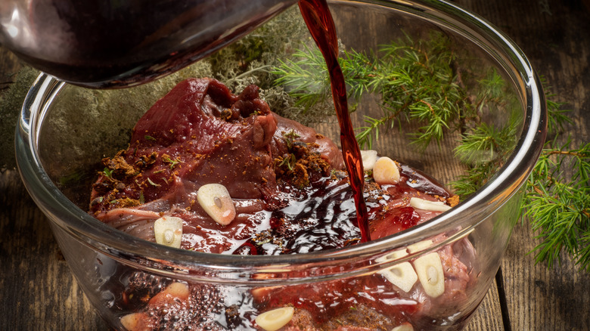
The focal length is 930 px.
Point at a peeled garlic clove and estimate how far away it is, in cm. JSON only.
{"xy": [430, 273], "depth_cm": 47.5}
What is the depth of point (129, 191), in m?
0.560
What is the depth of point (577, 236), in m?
0.610
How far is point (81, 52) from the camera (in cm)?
39.6
